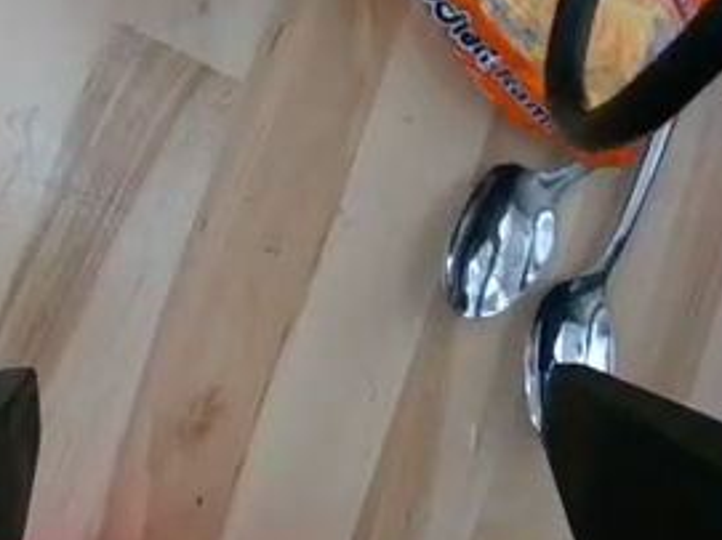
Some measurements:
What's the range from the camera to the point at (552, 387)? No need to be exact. roughly 11 cm
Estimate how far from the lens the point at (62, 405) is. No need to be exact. roughly 23 cm
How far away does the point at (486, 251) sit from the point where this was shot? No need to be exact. roughly 28 cm
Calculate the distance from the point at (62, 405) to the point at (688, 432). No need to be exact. roughly 19 cm
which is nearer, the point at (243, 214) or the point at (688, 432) the point at (688, 432)
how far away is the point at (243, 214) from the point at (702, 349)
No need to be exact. roughly 20 cm
